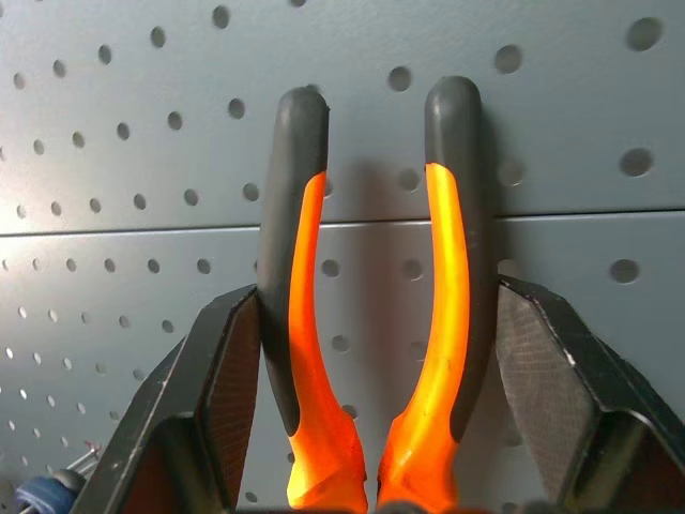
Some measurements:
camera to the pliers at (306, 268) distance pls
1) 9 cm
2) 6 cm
1
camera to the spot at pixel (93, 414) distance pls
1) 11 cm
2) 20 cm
2
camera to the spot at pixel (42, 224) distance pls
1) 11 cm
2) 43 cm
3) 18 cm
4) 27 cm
3
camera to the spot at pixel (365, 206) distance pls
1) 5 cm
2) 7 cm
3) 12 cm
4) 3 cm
3
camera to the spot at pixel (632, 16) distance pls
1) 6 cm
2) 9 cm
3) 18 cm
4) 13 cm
2
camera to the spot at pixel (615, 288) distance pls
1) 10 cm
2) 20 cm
1
